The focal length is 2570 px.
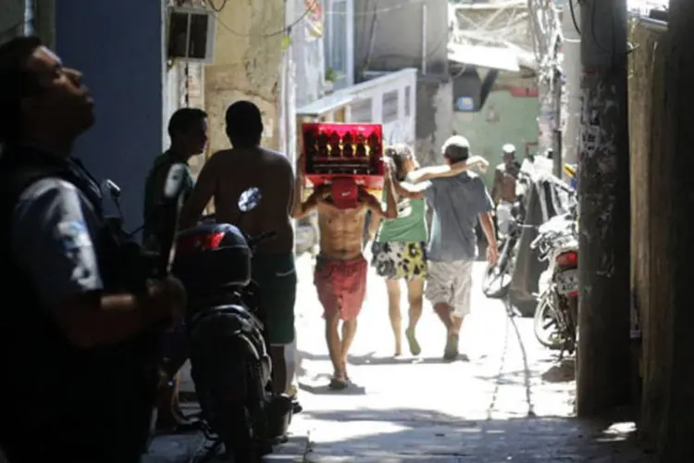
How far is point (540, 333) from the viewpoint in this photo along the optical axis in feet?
77.4

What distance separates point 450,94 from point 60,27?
41400 mm

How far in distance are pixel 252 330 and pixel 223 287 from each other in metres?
0.23

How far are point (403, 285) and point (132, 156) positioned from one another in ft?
62.9

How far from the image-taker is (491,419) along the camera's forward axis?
16.7 meters

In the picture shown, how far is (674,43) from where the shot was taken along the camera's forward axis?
37.2 feet

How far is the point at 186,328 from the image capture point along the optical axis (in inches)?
431

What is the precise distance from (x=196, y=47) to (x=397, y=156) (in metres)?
6.93

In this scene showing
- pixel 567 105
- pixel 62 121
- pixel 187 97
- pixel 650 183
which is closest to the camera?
pixel 62 121

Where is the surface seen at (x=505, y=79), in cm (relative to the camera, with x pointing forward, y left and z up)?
(6419, -396, 379)

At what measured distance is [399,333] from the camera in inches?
926

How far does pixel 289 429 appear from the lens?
14273 mm

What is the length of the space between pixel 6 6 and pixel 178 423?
413 centimetres

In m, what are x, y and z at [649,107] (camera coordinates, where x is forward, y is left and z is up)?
(14.81, -1.74, 0.71)

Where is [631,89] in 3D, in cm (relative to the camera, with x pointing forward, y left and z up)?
(1741, -192, 96)

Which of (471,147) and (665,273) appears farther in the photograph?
(471,147)

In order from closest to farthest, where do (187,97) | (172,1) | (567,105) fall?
(172,1)
(187,97)
(567,105)

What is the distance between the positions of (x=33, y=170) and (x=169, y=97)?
10.7m

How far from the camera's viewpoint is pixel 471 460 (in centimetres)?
1259

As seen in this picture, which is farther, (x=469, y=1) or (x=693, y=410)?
(x=469, y=1)

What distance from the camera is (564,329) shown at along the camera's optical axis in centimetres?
2134

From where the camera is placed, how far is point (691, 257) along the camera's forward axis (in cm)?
1087

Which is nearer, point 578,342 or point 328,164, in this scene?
point 578,342
